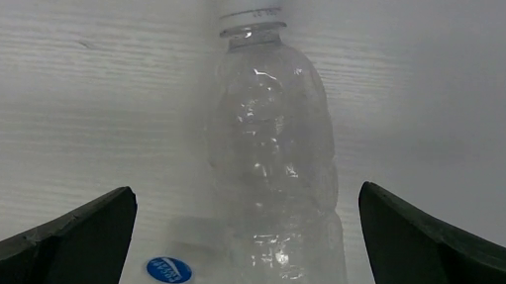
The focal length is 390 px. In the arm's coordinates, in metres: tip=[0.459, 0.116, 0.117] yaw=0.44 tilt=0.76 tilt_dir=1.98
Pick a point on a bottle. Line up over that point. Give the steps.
Bottle: at (268, 123)
Going straight down, the gripper lands at: (247, 168)
Gap right in the image ≈ 0.010 m
Gap up in the image ≈ 0.024 m
Image right, in the arm's axes = (cos(yaw), sin(yaw)) = (cos(0.44), sin(0.44)) = (0.905, 0.426)
Image up, in the arm's axes = (-sin(yaw), cos(yaw)) = (-0.426, 0.905)
Move = gap right · image right + gap up · image up = 0.010 · (0.905, 0.426) + 0.024 · (-0.426, 0.905) = (-0.001, 0.026) m
Goal = tip + move = (0.459, 0.116) + (-0.001, 0.026) = (0.458, 0.142) m
Distance to move = √((-0.001)² + 0.026²) = 0.026 m
Lined up before the move (within 0.02 m)? 0.026 ≥ 0.02, so no
